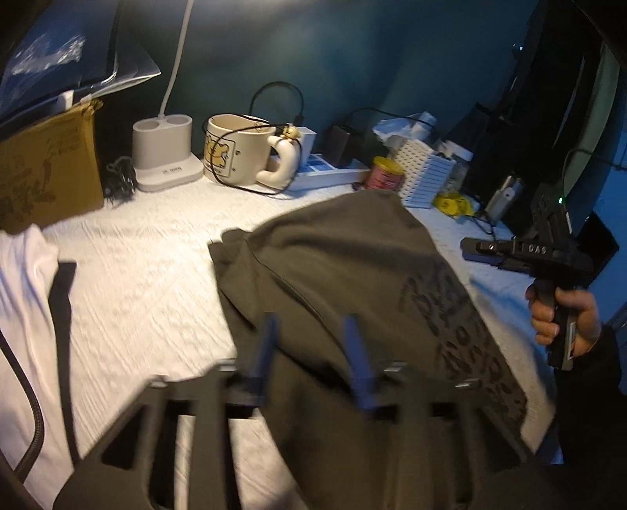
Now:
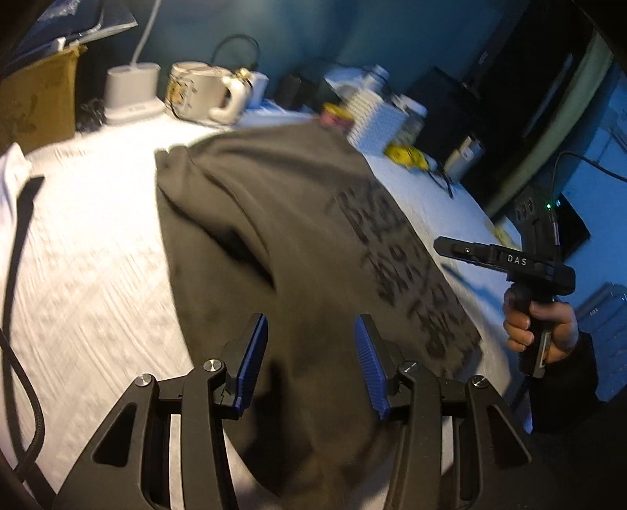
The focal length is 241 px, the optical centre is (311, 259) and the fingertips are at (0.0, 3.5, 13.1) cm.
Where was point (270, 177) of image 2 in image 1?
[341, 275]
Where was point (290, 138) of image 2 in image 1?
[354, 217]
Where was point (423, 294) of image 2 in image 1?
[483, 372]
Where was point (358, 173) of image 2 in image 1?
[425, 254]
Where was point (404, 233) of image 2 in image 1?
[466, 310]
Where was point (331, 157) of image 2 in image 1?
[397, 237]
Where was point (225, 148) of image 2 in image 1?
[289, 238]
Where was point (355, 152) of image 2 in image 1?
[417, 224]
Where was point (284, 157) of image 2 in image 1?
[353, 246]
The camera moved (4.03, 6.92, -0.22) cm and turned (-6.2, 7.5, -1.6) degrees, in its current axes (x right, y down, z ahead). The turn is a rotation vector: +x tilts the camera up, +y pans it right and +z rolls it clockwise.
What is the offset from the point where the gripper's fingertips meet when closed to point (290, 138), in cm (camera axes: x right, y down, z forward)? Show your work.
Same point in image 1: (354, 217)
Lens distortion: too large to triangulate
Depth ≈ 26.1 cm
Right of the camera ≈ -2.5 cm
Down from the camera ≈ -14.5 cm
From the fingertips = (right, down, depth) − fingertips = (-2.5, -14.5, 26.1) − (0.0, 3.5, 13.1) = (-2.5, -18.0, 13.0) cm
Would closing now pinch that exact spot? no
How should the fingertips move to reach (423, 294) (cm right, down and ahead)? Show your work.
Same point in image 1: (483, 372)
Lens distortion: too large to triangulate
Depth ≈ 22.4 cm
Right of the camera ≈ 11.4 cm
Down from the camera ≈ 3.5 cm
From the fingertips = (right, down, depth) − fingertips = (11.4, 3.5, 22.4) − (0.0, 3.5, 13.1) = (11.4, 0.0, 9.3) cm
Would closing now pinch that exact spot? no
